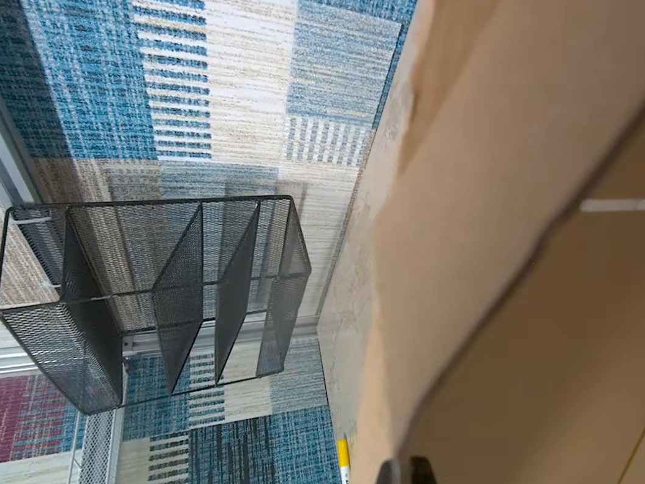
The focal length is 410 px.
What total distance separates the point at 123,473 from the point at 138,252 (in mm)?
360

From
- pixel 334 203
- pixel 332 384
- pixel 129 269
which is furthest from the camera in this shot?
pixel 332 384

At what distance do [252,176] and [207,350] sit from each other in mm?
432

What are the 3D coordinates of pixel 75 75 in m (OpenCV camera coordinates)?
(-0.236, -0.153, 0.470)

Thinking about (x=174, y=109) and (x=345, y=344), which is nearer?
(x=174, y=109)

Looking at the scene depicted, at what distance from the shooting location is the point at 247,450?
0.797 metres

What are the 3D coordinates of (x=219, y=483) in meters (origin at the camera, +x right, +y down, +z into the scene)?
(-0.170, 0.394, 0.764)

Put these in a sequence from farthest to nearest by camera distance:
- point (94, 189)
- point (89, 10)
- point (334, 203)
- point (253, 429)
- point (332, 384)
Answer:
point (253, 429)
point (332, 384)
point (334, 203)
point (94, 189)
point (89, 10)

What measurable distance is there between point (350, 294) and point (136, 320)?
394 mm

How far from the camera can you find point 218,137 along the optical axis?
54.8cm

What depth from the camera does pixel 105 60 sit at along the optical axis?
464 mm

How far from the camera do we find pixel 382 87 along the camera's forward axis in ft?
1.655

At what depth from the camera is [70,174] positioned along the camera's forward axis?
562 mm

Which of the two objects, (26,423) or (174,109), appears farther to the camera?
(26,423)

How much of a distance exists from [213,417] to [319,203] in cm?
44.8

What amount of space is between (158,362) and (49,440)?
0.185m

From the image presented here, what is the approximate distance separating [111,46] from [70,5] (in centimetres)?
4.1

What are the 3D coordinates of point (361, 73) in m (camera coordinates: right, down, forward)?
(0.049, -0.185, 0.490)

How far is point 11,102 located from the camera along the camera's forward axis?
482 millimetres

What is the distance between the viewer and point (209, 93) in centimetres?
50.1

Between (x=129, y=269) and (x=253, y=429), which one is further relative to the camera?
(x=253, y=429)

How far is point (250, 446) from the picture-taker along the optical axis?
0.800 m

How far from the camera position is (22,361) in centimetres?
83.0
